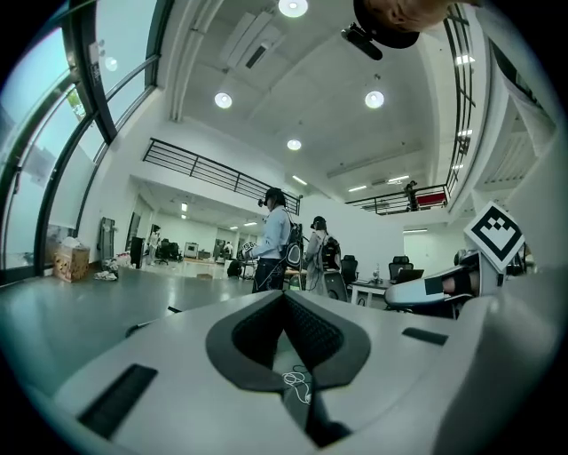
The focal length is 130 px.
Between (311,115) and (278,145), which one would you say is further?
(278,145)

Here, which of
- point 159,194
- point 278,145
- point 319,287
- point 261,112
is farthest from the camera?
point 278,145

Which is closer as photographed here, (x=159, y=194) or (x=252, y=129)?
(x=159, y=194)

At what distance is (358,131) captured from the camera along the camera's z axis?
14.065ft

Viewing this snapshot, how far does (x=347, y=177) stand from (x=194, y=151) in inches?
283.41

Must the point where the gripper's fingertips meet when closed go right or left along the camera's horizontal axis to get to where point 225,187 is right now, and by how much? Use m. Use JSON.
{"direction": "left", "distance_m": 1.876}

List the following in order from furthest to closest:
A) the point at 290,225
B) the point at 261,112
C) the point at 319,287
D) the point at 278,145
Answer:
the point at 278,145 > the point at 261,112 > the point at 319,287 > the point at 290,225

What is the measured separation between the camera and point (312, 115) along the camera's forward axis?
407.9 cm

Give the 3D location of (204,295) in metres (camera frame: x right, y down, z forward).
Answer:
(-1.544, 1.388, 2.253)

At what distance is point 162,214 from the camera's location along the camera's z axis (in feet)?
14.047

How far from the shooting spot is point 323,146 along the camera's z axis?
532.6 cm

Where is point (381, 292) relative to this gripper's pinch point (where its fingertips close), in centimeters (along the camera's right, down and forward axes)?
(104.3, 67.2, 105.2)

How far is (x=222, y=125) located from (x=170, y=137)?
177.0 cm

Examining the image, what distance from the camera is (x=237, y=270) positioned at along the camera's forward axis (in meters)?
4.771

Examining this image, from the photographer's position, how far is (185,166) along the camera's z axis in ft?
10.724

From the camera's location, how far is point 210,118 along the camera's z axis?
3561mm

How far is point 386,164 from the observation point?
5332 mm

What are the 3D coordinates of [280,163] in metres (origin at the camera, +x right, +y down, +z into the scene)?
(-0.091, -2.651, 5.514)

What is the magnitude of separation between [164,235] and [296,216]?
5600 mm

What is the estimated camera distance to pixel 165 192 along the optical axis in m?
3.252

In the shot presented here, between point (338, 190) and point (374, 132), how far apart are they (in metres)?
4.108

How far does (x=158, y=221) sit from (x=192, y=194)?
8.326 ft

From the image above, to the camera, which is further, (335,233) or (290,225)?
(335,233)

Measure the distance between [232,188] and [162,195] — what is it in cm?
236.2

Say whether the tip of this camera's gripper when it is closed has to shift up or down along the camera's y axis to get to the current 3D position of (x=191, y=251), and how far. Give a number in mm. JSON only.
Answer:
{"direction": "down", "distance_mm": 778}

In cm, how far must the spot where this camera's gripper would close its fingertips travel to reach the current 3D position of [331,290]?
162.0

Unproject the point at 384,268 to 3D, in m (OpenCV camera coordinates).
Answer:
(2.887, 1.241, 3.186)
